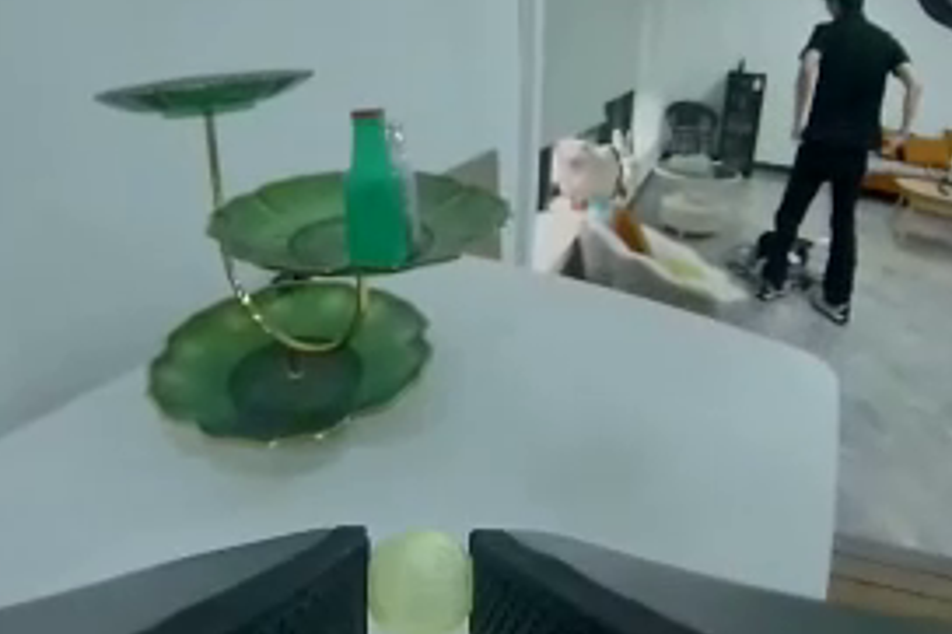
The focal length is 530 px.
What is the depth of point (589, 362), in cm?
49.6
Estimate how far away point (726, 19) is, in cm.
473.0
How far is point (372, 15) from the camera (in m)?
0.95
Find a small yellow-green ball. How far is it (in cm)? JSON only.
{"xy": [418, 590], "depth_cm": 10.7}
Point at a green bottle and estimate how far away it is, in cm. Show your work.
Location: (379, 190)
Opposite edges: (379, 110), (379, 267)
Apparent size = 267 − 110 = 157 px
Physical size ≈ 9.4 cm
Distance = focal length × physical size / apparent size = 530 × 9.4 / 157 = 31.7 cm
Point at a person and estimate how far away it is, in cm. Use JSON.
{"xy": [834, 141], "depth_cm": 228.7}
